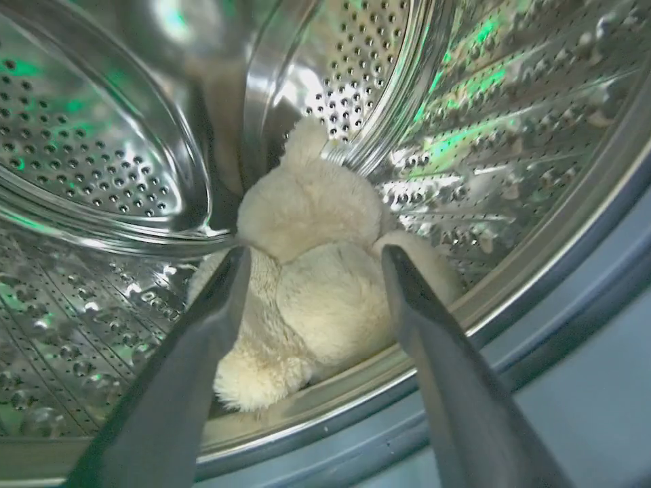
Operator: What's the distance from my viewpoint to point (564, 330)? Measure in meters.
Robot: 0.159 m
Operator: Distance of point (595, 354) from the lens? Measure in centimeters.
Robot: 14.5 cm
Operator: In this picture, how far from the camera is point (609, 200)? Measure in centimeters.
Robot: 15.4 cm
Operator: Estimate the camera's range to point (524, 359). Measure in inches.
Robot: 6.5 in
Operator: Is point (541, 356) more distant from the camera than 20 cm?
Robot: no
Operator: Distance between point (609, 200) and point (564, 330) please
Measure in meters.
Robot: 0.065 m
